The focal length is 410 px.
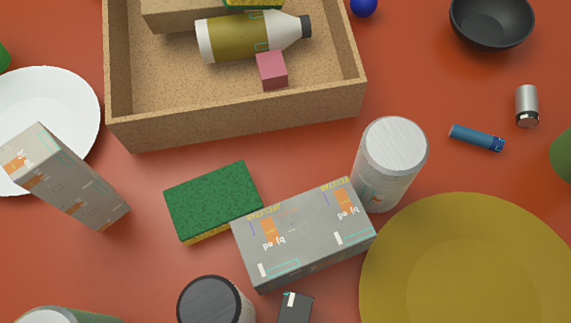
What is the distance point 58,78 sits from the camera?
0.571 meters

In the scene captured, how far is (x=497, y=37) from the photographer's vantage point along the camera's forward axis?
1.951 ft

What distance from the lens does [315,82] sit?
57.1 cm

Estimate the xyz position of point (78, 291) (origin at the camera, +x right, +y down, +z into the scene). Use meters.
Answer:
(-0.234, 0.147, 0.464)

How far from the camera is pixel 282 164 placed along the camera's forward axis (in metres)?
0.523

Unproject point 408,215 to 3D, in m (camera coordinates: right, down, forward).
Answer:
(0.144, 0.063, 0.475)

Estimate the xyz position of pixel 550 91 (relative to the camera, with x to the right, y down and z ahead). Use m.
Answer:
(0.361, -0.094, 0.559)

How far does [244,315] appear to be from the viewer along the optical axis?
34.9 cm

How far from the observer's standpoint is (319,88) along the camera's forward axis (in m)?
0.481

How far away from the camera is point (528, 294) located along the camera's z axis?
443mm

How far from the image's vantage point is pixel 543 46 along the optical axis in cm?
59.1

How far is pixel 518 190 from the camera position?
50.0 centimetres
